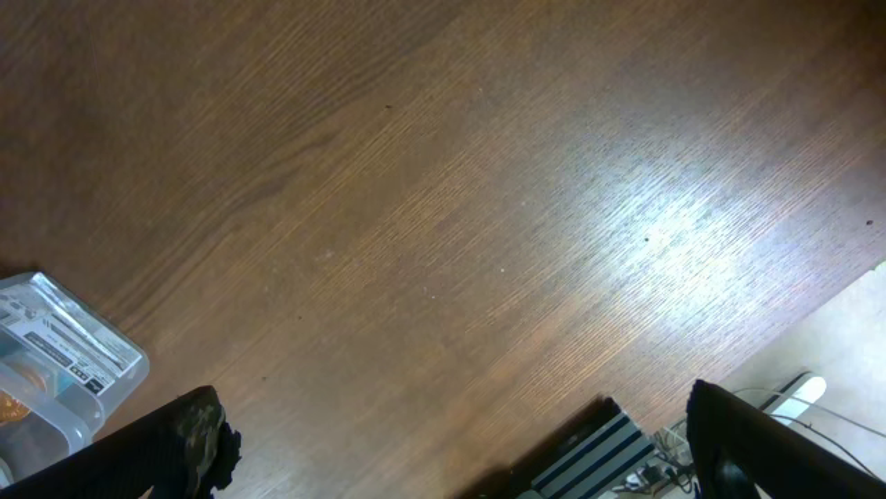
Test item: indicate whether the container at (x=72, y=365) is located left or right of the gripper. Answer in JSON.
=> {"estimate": "left"}
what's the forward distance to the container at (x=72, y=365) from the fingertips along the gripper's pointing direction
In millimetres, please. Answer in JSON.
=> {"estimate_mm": 159}
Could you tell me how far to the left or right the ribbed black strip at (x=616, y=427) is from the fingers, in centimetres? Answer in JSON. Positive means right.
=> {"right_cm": 15.4}
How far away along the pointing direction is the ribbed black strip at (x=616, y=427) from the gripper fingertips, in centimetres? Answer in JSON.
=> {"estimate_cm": 22.0}
